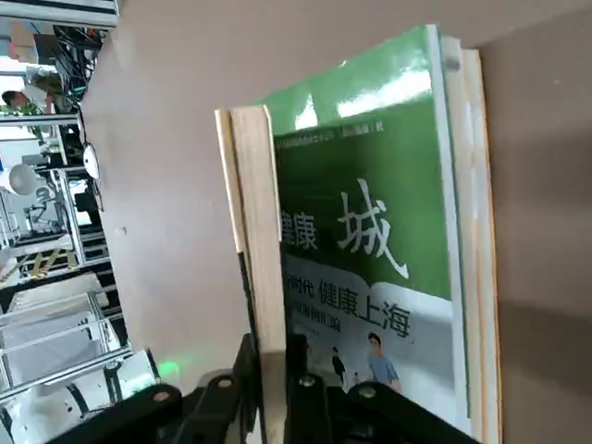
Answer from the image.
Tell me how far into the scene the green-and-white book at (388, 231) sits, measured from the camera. About 17.8 centimetres
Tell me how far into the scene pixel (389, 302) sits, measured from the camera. About 18.8 centimetres
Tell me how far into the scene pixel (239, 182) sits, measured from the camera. About 11.8 centimetres
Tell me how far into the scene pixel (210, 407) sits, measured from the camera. About 9.6 centimetres
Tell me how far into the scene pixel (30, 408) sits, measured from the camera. About 103.8 centimetres
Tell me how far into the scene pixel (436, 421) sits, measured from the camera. About 8.9 centimetres
